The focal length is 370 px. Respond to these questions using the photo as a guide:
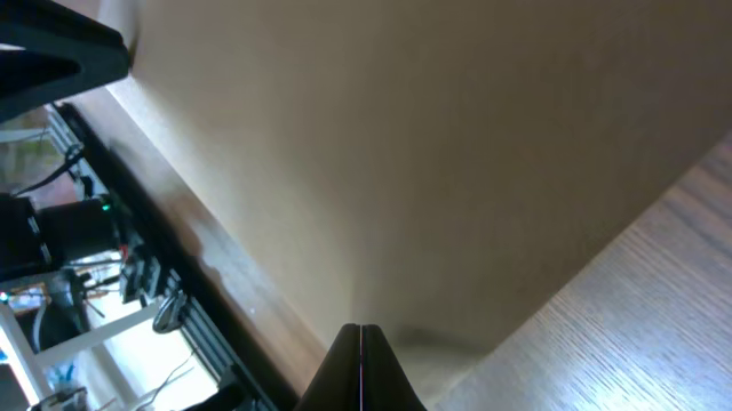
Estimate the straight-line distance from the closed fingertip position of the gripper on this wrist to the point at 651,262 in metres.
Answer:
0.146

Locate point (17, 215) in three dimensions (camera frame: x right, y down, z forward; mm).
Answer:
(-320, 10, 341)

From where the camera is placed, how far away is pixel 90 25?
0.434 feet

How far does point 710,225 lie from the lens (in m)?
0.149

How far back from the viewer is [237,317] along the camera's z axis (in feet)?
1.241

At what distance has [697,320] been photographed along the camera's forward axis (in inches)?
6.22

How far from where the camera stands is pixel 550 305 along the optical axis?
0.192 meters

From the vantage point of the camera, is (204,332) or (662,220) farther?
(204,332)

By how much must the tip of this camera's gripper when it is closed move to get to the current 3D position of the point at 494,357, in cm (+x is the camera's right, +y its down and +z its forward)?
(7.9, 5.7, 12.4)

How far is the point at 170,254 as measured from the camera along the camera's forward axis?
1.333 feet

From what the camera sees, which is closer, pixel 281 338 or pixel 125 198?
pixel 281 338

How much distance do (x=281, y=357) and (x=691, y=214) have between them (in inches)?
12.64

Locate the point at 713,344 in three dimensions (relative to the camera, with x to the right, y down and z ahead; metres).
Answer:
(0.149, 0.060, 0.157)

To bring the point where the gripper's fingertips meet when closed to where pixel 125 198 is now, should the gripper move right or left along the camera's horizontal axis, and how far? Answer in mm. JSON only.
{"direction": "left", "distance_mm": 273}

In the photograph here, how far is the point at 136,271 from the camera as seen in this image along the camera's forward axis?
0.400 meters

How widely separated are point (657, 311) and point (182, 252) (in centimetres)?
41.6

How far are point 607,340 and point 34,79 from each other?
0.268 meters

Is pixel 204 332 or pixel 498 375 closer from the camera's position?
pixel 498 375

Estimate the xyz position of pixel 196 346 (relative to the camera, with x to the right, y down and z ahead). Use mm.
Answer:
(-182, 156, 402)

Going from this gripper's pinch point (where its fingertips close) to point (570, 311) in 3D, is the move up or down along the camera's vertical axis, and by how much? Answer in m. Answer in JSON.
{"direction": "down", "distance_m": 0.020}

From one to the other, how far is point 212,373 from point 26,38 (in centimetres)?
36.9

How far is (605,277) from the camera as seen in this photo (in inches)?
6.88

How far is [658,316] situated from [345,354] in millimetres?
166

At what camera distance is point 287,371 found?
0.346 meters

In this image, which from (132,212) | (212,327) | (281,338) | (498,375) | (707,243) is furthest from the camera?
(132,212)

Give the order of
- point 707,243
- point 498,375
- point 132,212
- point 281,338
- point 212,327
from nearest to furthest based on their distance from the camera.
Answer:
point 707,243
point 498,375
point 281,338
point 212,327
point 132,212

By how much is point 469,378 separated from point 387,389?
19.9cm
